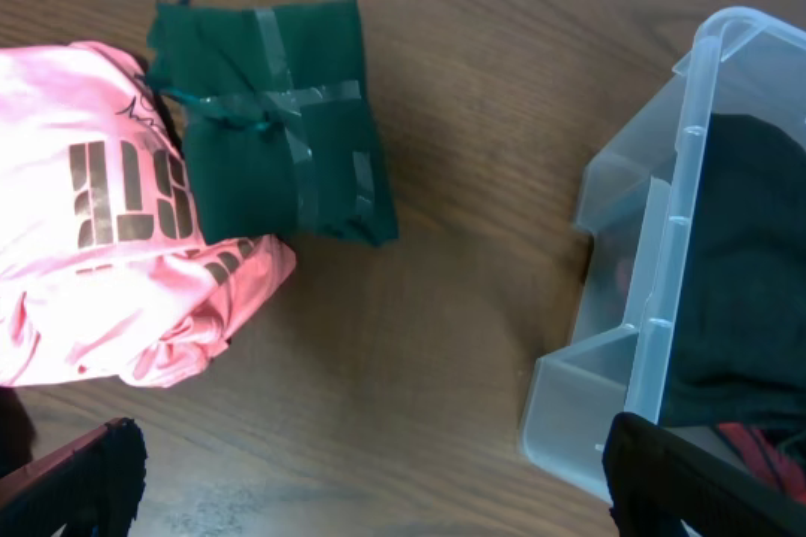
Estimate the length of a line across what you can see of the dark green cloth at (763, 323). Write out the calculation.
Actual span ≈ 17.9 cm
Edge pixels: (747, 424), (793, 142)
Apparent span = √((793 − 747)² + (424 − 142)²) = 286 px
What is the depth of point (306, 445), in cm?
29.7
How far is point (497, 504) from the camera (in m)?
0.306
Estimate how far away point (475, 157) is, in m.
0.363
